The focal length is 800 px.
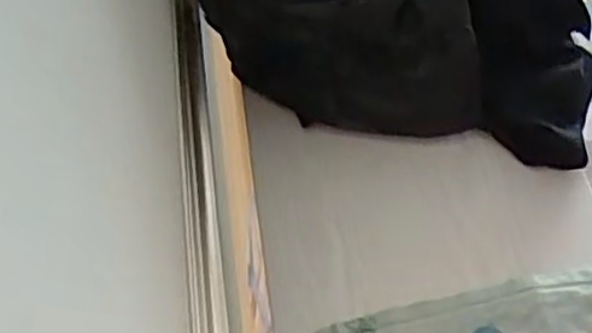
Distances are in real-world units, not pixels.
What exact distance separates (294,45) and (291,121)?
0.088 meters

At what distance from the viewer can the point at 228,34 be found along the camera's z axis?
70.8cm

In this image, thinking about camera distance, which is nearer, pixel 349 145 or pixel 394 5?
pixel 394 5

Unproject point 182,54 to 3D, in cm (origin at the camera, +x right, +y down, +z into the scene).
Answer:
(-9.1, -9.2, 67.5)

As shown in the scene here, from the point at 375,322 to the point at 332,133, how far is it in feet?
0.613

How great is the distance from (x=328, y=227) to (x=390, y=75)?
0.464 feet

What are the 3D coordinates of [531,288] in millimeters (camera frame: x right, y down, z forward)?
(183, 96, 610)

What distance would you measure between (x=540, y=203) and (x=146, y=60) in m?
0.351

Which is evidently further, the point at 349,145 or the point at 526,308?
the point at 349,145

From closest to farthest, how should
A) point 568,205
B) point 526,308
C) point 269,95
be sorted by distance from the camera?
point 526,308, point 568,205, point 269,95

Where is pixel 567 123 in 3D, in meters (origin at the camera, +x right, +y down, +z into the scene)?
(0.241, -0.038, 0.684)

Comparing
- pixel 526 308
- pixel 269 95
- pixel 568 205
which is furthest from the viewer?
pixel 269 95

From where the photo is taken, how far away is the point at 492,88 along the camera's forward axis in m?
0.672

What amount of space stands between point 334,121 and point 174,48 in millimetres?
155

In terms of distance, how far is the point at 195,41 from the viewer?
2.307 feet

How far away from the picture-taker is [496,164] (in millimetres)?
683

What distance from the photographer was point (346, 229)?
27.20 inches

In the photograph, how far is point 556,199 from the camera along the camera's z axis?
67.0 centimetres

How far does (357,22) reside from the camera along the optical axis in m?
0.647

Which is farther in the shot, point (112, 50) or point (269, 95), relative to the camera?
point (269, 95)

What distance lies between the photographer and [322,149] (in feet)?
2.361

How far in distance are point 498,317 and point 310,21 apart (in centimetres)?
27.9

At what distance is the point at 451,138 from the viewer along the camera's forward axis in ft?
2.275
